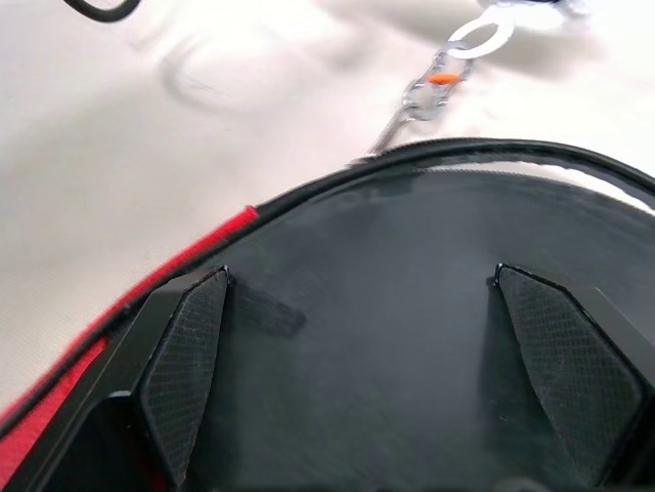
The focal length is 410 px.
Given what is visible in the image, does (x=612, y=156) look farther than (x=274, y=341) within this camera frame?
Yes

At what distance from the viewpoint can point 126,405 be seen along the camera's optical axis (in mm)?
58

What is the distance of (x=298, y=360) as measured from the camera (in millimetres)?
91

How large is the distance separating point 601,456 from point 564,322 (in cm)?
2.2

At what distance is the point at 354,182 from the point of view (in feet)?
0.364

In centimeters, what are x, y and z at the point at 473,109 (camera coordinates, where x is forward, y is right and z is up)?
(14.1, 5.3, 4.8)

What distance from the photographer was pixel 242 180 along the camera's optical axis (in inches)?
4.95

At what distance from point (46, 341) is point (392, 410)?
0.082 meters

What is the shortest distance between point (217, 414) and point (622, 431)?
7.1 centimetres

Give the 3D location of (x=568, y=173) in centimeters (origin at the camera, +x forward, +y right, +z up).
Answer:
(11.5, 7.1, 2.1)

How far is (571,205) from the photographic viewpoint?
0.366ft

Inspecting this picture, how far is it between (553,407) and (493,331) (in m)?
0.022

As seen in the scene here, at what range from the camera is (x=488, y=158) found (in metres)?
0.117

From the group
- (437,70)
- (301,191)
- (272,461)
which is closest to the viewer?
(272,461)

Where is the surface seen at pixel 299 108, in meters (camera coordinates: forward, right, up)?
(0.145, -0.008, 0.050)

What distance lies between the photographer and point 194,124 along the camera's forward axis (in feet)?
0.462

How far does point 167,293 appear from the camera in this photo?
79 mm

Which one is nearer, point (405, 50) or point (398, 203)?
point (398, 203)

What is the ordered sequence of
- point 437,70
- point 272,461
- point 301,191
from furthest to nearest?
1. point 437,70
2. point 301,191
3. point 272,461

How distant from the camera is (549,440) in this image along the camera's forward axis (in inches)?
3.19

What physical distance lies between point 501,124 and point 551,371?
9.2cm

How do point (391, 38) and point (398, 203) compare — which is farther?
point (391, 38)

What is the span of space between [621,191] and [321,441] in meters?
0.106
